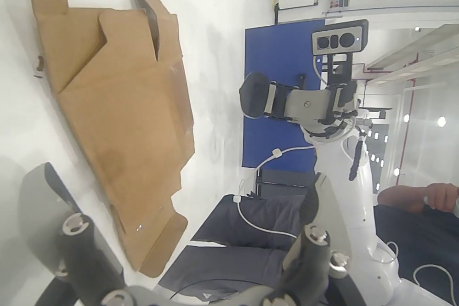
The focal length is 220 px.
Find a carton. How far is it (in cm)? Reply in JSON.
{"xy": [118, 104], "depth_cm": 15.2}
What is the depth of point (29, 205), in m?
0.081
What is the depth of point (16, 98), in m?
0.103
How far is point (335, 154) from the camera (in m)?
0.356
